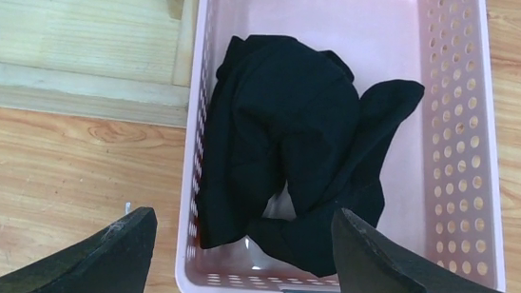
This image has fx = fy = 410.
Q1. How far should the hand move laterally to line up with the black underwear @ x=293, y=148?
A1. My estimate is 2.8 cm to the right.

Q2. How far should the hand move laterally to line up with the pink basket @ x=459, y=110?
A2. My estimate is 16.1 cm to the right.

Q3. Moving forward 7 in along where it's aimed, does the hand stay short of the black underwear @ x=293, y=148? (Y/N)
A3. N

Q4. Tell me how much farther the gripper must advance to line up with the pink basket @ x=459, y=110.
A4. It's 15.6 cm.

